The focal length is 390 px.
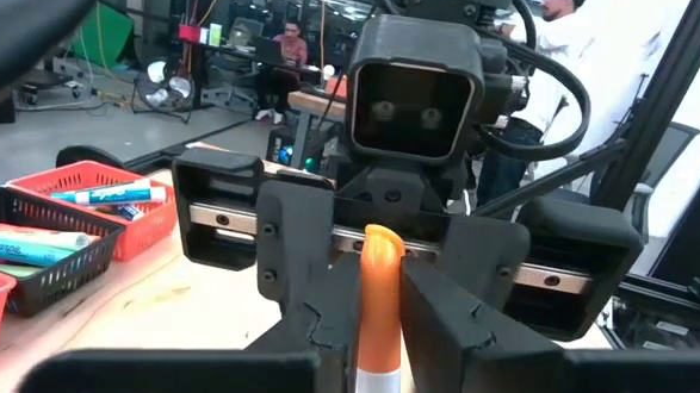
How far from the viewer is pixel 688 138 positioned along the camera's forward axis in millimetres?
2089

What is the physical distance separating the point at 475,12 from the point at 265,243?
140 mm

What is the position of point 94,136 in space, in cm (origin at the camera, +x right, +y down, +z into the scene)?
(-209.3, -49.4, 312.8)

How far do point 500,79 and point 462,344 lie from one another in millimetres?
118

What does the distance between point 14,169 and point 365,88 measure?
2.999 m

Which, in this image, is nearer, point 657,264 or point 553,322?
point 553,322

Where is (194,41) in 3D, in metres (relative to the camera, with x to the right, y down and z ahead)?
(-1.594, -1.599, 3.967)

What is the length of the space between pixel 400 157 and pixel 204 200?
87 mm

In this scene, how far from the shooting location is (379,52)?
137 mm

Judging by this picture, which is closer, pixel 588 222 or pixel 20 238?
pixel 588 222

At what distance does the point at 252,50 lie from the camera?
3959mm

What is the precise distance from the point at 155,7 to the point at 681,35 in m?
5.053

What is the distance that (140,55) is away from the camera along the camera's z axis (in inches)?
177.85

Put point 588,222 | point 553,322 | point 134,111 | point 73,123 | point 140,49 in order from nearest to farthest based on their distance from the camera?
point 588,222
point 553,322
point 73,123
point 134,111
point 140,49

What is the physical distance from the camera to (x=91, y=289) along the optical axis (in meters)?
0.367

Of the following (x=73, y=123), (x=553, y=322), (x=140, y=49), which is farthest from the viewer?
(x=140, y=49)

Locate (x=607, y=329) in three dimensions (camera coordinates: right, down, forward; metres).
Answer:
(0.355, 0.183, 0.526)

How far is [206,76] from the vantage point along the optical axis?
460.3cm

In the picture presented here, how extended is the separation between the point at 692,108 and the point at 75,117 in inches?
183.28

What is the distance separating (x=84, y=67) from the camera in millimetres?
4406

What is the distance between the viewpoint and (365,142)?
16.5 cm

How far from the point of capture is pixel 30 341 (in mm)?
300

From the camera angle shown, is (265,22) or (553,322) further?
(265,22)
